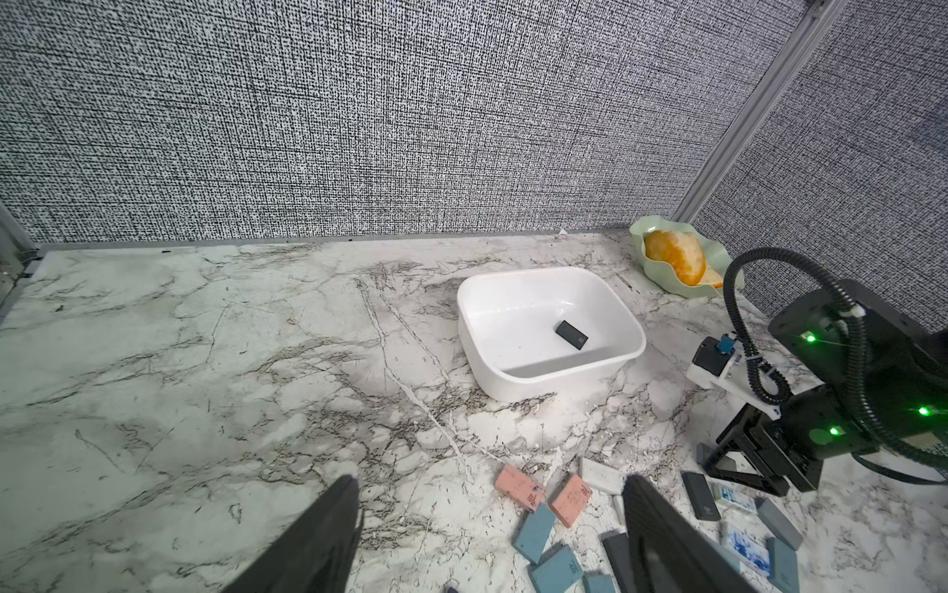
Current distance from fingertips to the ribbed black hose @ (x=857, y=402)? In m, please.
=> 0.345 m
In this image, is the pink eraser @ (x=515, y=485) less than 0.44 m from the tips of the fingers? Reply YES or NO.
=> YES
After going 0.09 m forward, am I still short of the black eraser @ (x=696, y=485)? Reply YES or NO.
=> YES
Compared with the jaws, is the black eraser @ (x=696, y=485) on the left or the right?
=> right
